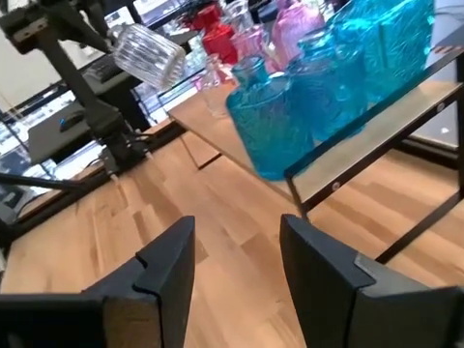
With respect to the gripper tips, the lateral displacement of the blue vase @ [271, 122] is 4.0 centimeters right.
With respect to the gripper tips, the lateral displacement of the small teal vase @ [391, 23] is 14.1 centimeters right.
In end-effector coordinates, the vertical delta from the gripper's pointing axis to the small teal vase @ [391, 23] is 8.2 centimeters up.
Viewed through the wrist-mounted camera, the blue vase @ [271, 122] is displaced vertically from the gripper's boresight by 0.4 centimeters up.
